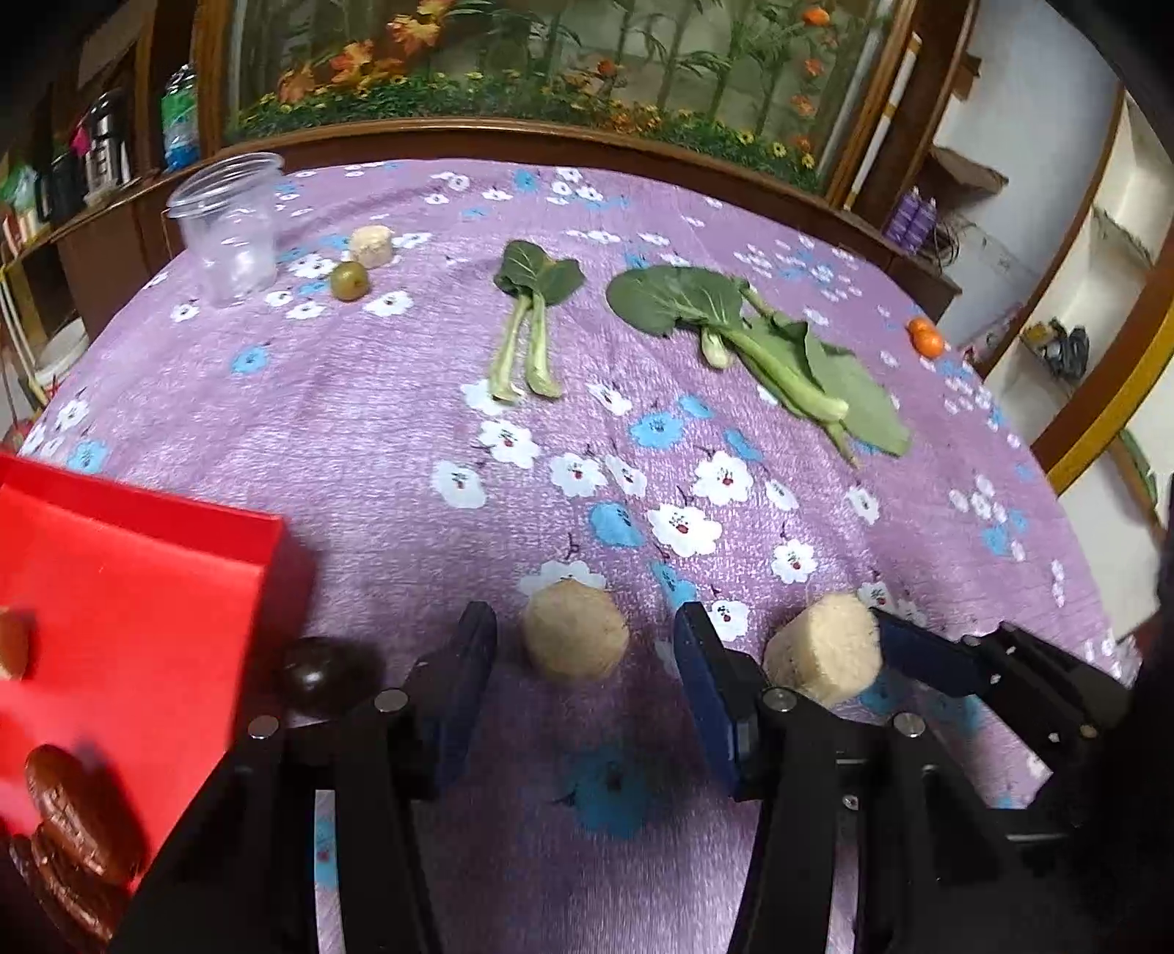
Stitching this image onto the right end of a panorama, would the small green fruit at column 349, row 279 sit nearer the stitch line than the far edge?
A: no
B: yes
B: yes
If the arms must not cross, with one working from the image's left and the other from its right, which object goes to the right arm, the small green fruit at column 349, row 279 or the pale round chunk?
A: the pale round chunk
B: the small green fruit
A: the pale round chunk
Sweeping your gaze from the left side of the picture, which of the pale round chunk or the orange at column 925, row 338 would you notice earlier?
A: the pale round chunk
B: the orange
A: the pale round chunk
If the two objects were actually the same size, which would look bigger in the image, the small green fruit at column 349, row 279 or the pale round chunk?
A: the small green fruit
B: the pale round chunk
B: the pale round chunk
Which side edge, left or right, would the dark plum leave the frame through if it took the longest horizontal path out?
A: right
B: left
A: right
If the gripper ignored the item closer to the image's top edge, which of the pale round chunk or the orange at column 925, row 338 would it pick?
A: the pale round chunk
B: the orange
A: the pale round chunk
